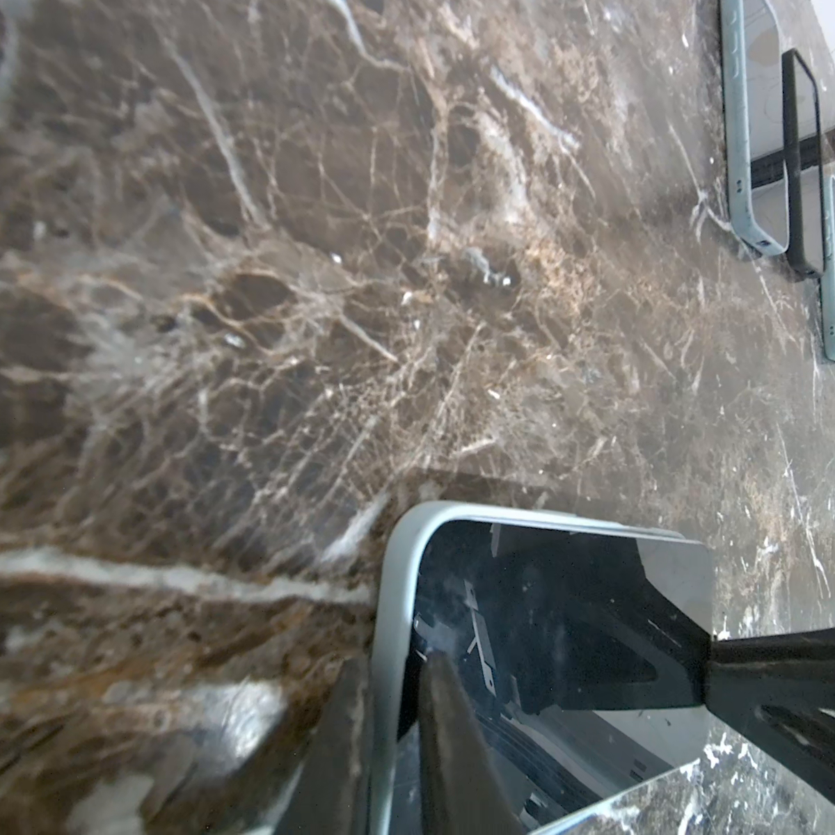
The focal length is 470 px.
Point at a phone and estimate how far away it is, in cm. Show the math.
Pixel: (805, 250)
Edge pixels: (802, 55), (807, 275)
Size in pixels = sqrt((807 - 802)**2 + (275 - 55)**2) = 220 px
Actual size ~ 16.0 cm
Distance = focal length * actual size / size in pixels = 470 * 16.0 / 220 = 34.2 cm
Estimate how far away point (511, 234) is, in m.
0.141
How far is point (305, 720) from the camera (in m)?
0.092
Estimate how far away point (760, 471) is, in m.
0.276
